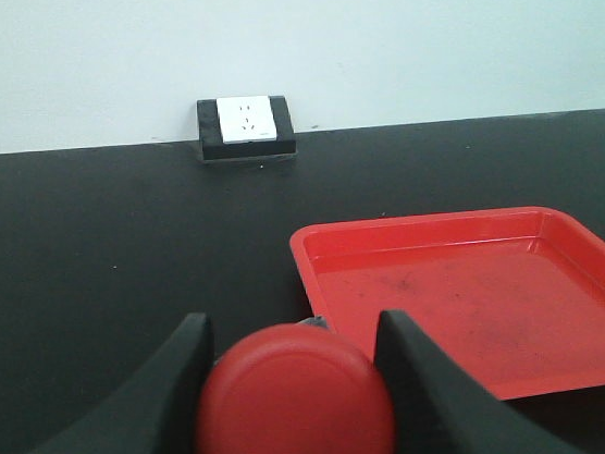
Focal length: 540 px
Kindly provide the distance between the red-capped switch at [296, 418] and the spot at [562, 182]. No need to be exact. roughly 80 cm
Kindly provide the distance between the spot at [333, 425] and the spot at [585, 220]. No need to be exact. roughly 71 cm
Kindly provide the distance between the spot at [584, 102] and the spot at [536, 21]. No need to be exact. roughly 22 cm
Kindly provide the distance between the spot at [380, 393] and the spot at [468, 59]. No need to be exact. roughly 97 cm
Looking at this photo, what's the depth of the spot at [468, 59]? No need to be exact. 96 cm or so.
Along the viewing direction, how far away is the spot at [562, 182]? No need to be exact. Close to 79 cm.
